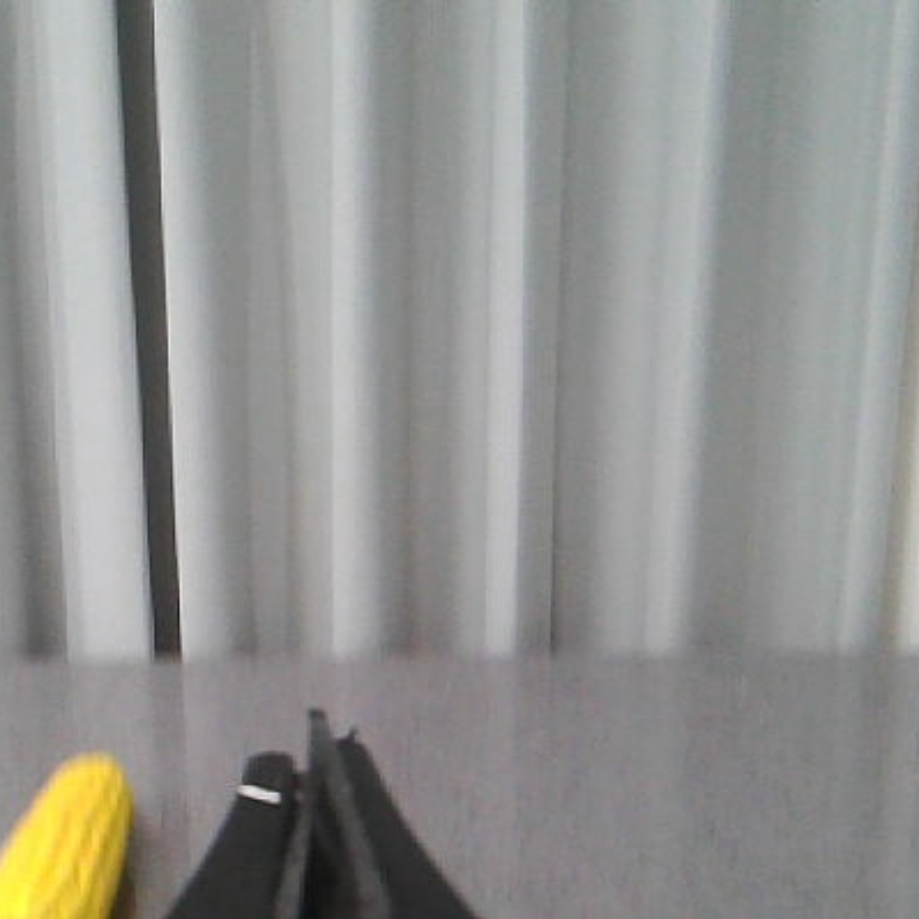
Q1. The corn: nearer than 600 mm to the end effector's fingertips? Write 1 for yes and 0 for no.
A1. 1

